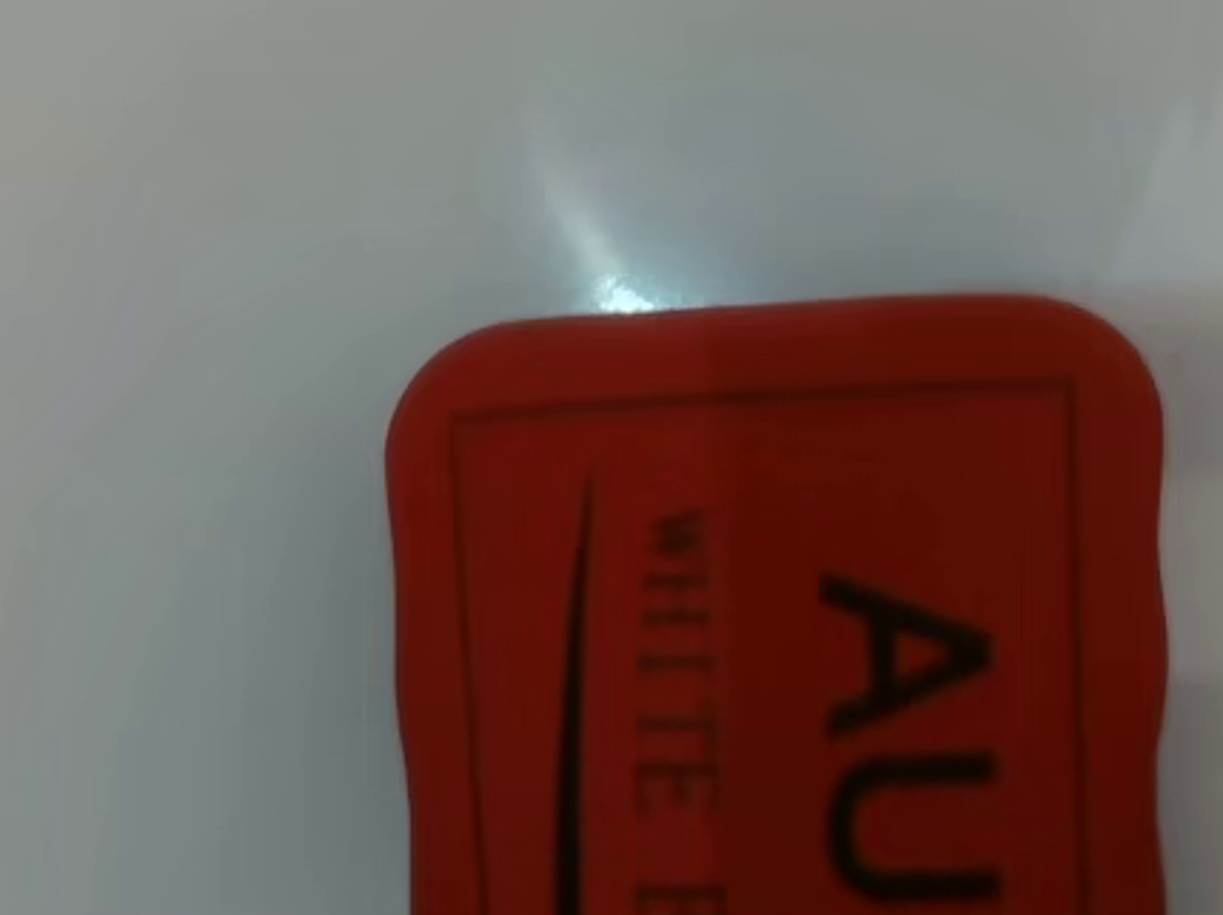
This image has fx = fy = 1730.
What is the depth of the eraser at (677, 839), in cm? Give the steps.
Physical size ~ 5.1 cm
Opposite edges: (411, 843), (1158, 832)
Size in the image = sqrt((1158 - 411)**2 + (843 - 832)**2) = 747 px
Depth = focal length * physical size / size in the image = 1730 * 5.1 / 747 = 11.8 cm
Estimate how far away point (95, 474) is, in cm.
13.9
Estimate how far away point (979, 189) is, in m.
0.135
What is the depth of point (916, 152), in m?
0.134
